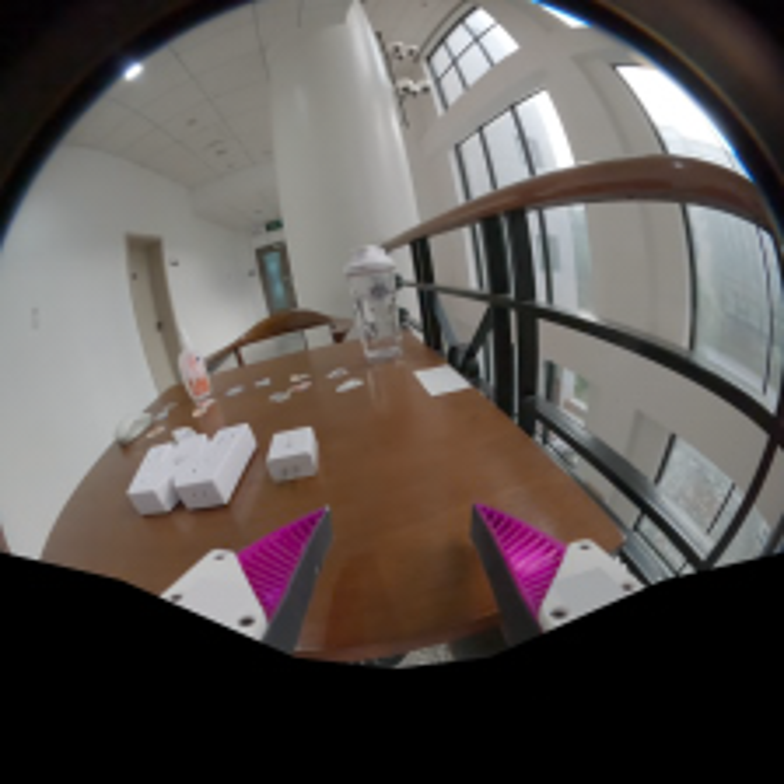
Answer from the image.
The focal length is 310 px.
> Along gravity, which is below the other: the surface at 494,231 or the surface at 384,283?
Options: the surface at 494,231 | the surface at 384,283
the surface at 384,283
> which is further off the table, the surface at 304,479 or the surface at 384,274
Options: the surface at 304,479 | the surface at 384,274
the surface at 384,274
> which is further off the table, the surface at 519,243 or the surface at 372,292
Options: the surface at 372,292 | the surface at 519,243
the surface at 519,243
